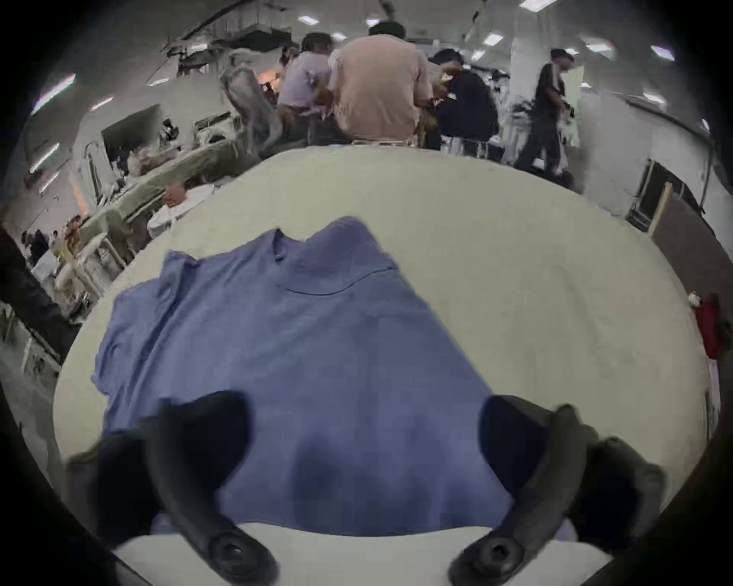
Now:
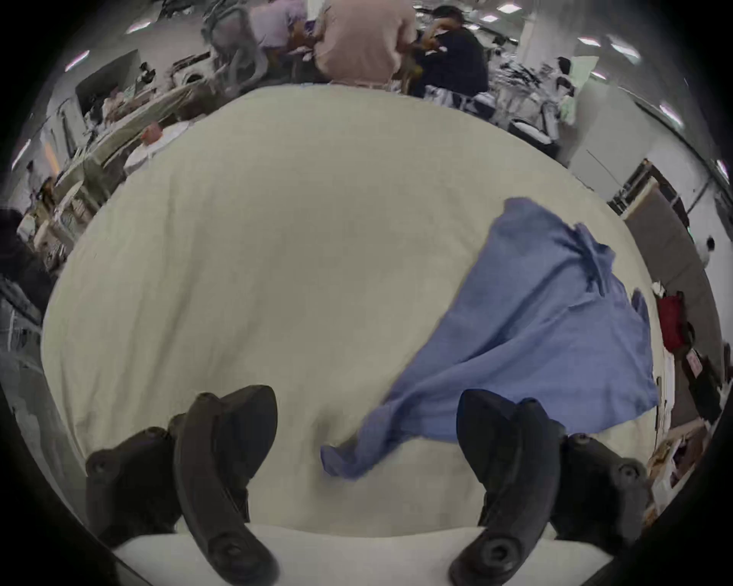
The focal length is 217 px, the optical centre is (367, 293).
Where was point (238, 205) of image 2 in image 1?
[299, 337]
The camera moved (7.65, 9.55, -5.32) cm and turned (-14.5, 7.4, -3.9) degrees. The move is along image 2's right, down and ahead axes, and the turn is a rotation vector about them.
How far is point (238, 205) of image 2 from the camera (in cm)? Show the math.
In image 1: (299, 337)
Lens distortion: too large to triangulate
Depth ≈ 22.1 cm
